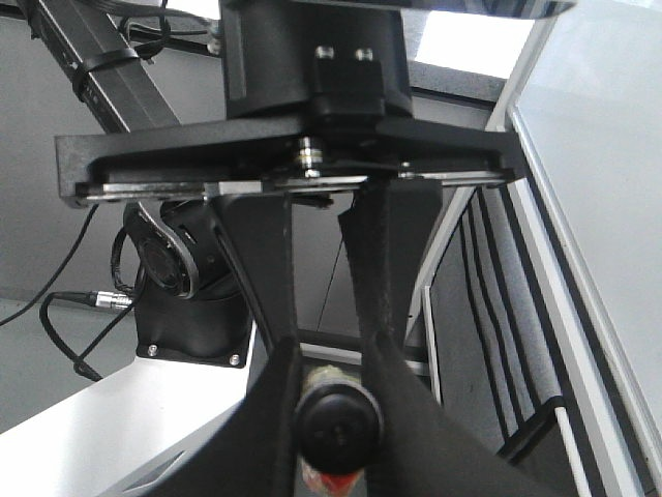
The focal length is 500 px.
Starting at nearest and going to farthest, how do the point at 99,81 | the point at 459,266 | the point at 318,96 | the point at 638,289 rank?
the point at 318,96 < the point at 99,81 < the point at 638,289 < the point at 459,266

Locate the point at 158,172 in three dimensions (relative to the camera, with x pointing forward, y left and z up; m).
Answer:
(0.151, 0.053, 0.019)

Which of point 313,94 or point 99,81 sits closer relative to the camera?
point 313,94

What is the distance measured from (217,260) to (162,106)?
12.0cm

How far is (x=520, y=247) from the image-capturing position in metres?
0.625

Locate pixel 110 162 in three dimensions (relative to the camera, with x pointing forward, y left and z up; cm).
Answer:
(14.3, 6.3, 2.1)

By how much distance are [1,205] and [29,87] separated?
0.309m

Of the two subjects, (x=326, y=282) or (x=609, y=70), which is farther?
(x=326, y=282)

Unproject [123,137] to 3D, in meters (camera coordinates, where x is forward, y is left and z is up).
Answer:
(0.142, 0.059, 0.028)

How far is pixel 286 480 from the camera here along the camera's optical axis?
0.068 m

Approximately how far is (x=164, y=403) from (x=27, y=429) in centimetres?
10.3

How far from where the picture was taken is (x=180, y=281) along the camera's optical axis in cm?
35.9

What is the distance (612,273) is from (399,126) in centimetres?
37.3

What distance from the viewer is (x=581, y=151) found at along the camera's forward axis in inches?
21.61

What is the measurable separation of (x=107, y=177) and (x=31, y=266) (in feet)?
3.846

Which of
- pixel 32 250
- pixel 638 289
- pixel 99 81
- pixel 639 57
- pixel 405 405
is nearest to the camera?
pixel 405 405

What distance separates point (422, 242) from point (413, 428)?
0.099 meters

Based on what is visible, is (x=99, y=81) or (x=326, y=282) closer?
(x=99, y=81)

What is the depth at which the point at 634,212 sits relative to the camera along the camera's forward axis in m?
0.438

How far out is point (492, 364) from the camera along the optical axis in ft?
2.038

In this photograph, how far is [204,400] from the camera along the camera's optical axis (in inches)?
17.07

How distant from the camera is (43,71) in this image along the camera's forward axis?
83.0cm

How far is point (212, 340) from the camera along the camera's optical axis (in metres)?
0.429
